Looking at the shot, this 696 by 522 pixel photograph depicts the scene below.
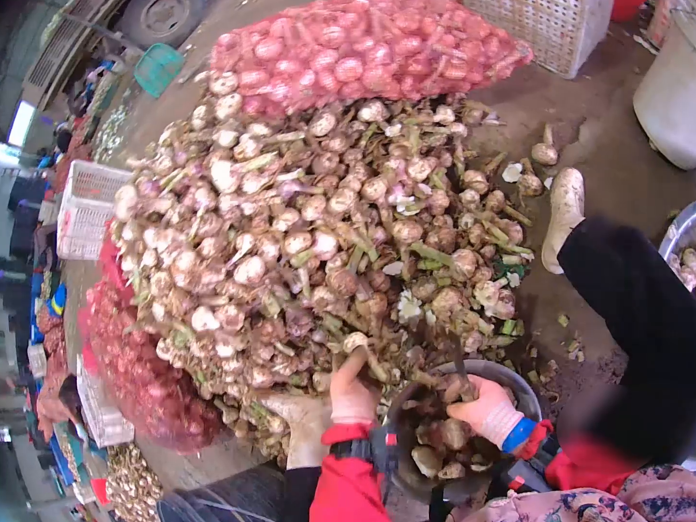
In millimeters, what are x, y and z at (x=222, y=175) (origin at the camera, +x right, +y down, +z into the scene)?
(-224, -152, 483)

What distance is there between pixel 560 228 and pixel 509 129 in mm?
315

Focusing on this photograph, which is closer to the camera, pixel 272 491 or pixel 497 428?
pixel 497 428

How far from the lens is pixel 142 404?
654mm

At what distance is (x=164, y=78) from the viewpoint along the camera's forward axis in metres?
1.728

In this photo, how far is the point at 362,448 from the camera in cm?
36.3

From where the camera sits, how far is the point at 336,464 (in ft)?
1.131

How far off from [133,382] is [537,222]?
114.3cm

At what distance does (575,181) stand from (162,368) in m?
1.142

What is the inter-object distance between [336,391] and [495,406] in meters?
0.235

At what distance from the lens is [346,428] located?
0.381 m

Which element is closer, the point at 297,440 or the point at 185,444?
the point at 297,440

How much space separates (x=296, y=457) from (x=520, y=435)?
0.451m

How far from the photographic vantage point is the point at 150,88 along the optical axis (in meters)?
1.849

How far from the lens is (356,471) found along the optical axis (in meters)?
0.335

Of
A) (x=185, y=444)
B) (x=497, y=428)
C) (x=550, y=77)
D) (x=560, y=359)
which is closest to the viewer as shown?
(x=497, y=428)

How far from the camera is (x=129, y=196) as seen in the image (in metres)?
0.418

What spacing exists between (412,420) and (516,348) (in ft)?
0.897

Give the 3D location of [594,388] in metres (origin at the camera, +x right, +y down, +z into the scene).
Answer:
(0.555, 0.285, 0.460)

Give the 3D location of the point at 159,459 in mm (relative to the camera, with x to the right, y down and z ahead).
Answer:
(-1141, 1104, 1190)

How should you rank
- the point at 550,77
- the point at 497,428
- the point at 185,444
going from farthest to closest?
the point at 185,444
the point at 550,77
the point at 497,428

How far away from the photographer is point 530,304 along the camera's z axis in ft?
1.823

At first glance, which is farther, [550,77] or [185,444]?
[185,444]
